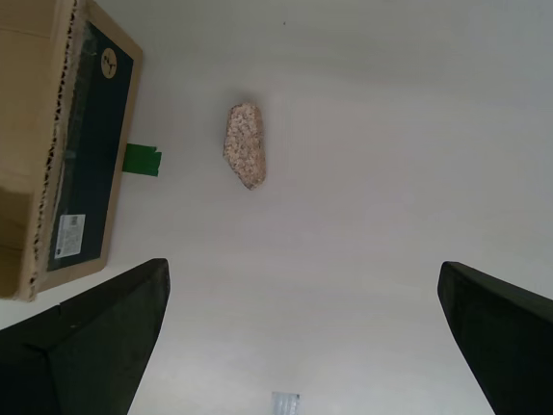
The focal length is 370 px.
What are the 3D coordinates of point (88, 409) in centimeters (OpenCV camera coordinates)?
(-3.5, 3.8, 6.9)

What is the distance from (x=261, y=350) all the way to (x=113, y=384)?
26.9 centimetres

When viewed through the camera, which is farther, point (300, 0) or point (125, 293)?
point (300, 0)

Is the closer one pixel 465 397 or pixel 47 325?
pixel 47 325

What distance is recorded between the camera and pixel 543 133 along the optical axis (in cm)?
32.4

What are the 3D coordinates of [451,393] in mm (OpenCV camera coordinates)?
(154, 164, 328)

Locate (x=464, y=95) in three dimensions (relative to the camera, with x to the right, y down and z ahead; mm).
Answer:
(164, -97, 327)

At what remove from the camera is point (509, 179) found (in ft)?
1.066

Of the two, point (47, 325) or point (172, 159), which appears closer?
point (47, 325)

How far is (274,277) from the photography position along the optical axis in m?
0.331

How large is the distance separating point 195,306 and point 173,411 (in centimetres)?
9.6

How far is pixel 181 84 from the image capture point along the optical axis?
339mm

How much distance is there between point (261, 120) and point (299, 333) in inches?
7.41

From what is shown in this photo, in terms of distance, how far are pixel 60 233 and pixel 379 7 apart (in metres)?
0.318

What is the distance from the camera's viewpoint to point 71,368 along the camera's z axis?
6.3 cm

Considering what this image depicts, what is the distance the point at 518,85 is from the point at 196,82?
0.283m

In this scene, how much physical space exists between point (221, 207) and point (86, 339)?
27.0cm

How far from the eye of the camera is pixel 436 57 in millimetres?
327

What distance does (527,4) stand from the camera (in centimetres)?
32.5

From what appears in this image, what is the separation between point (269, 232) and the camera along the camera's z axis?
1.091 feet

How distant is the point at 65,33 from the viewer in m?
0.167
